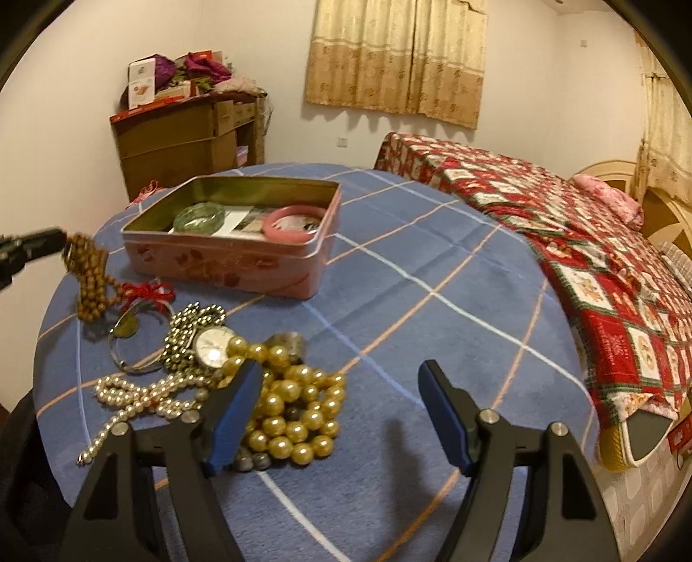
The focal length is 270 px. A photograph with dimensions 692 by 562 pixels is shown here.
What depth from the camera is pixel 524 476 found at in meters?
0.092

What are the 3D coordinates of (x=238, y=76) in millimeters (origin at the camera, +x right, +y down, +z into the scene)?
(-633, -1396, 1178)

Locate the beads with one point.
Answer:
[89,277]

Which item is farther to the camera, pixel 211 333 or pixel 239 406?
pixel 211 333

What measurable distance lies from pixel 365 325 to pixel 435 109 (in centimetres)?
234.0

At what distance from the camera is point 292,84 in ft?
5.381

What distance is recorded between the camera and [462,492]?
0.302 ft

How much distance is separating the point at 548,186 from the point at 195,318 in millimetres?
1346

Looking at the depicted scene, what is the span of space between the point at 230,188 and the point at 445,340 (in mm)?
300

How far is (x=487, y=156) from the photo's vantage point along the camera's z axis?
1.070 m

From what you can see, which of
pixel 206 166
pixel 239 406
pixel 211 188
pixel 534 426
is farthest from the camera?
pixel 206 166

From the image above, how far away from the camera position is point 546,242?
33.2 cm

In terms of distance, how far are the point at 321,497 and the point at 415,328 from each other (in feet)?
0.425

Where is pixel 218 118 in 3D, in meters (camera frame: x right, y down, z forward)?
(-0.539, -0.796, 0.912)

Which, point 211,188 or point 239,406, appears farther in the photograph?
point 211,188

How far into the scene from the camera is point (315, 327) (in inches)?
7.17

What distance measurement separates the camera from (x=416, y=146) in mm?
903

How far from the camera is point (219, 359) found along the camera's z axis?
14.1 centimetres
